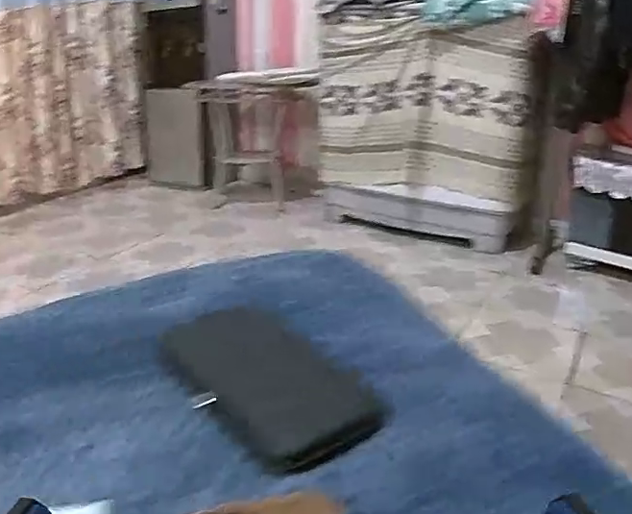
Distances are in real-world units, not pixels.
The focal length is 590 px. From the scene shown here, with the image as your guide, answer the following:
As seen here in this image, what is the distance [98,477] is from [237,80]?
2.33 metres

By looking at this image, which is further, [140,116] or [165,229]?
[140,116]

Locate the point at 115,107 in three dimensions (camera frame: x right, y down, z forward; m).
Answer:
(-1.011, -0.791, 2.872)

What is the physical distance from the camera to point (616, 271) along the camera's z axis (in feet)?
6.53

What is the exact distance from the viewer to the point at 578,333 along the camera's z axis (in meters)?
1.52

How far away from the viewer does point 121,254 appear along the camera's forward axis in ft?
6.68

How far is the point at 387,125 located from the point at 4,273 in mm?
1454

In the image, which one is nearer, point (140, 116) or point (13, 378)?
point (13, 378)

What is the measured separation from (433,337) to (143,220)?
215.3 centimetres

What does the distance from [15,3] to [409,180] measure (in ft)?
6.19

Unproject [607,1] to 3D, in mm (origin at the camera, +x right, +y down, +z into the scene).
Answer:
(890, -814, 1557)

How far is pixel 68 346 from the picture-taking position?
392 mm

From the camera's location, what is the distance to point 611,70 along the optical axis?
1.75 metres

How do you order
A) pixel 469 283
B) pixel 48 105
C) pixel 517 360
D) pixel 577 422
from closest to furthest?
pixel 577 422 → pixel 517 360 → pixel 469 283 → pixel 48 105

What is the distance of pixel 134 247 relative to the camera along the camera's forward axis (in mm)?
2087

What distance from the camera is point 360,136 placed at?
218.3cm

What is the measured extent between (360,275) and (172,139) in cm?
254.5

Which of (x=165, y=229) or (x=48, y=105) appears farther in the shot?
(x=48, y=105)

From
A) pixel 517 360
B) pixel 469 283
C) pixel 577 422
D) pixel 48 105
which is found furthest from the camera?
pixel 48 105

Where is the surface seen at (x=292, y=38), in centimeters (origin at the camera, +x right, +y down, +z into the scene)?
(-10.6, -105.8, 274.1)

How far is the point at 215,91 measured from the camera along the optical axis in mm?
2678

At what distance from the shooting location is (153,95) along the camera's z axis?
9.330 ft

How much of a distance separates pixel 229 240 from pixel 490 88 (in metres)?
1.07
